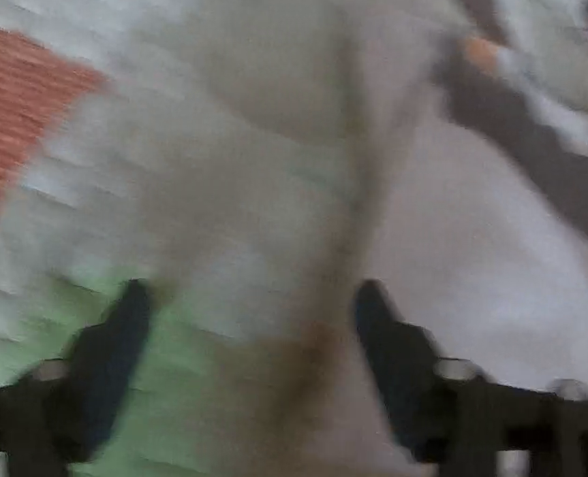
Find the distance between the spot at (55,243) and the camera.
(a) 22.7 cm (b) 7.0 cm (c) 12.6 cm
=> (c) 12.6 cm
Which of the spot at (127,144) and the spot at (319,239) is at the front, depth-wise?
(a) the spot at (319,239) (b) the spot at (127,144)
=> (b) the spot at (127,144)
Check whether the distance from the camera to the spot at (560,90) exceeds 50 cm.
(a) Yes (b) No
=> (b) No
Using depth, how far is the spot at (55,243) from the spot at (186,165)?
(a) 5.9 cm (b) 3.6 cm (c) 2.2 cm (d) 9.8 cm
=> (a) 5.9 cm
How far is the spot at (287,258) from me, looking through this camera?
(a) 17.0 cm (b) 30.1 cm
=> (a) 17.0 cm
